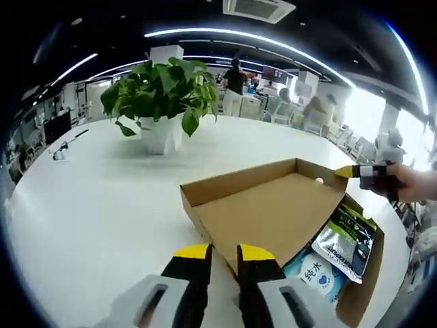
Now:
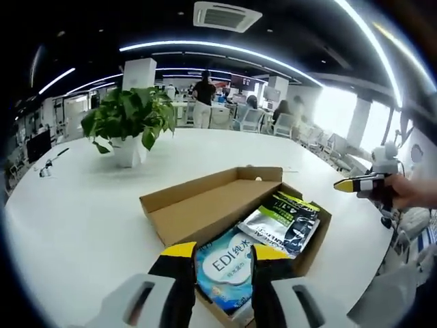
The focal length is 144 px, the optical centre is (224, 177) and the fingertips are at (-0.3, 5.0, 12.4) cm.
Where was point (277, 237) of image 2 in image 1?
[346, 259]
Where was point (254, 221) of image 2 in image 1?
[325, 240]
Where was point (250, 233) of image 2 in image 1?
[323, 254]
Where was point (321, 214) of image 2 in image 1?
[377, 232]
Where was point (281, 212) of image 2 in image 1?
[347, 229]
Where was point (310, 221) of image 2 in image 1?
[369, 240]
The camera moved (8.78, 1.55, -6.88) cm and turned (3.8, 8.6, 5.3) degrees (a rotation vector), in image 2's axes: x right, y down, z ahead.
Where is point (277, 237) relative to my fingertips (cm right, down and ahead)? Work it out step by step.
Match in image 1: (346, 259)
Lens distortion: too large to triangulate
Depth ~ 22.3 cm
Right of the camera ~ 9.0 cm
Down from the camera ~ 10.3 cm
From the fingertips = (right, down, depth) - fingertips = (9.0, 10.3, 22.3) - (-0.3, 5.0, 12.4) = (9.3, 5.3, 9.9) cm
Between the fingers? no
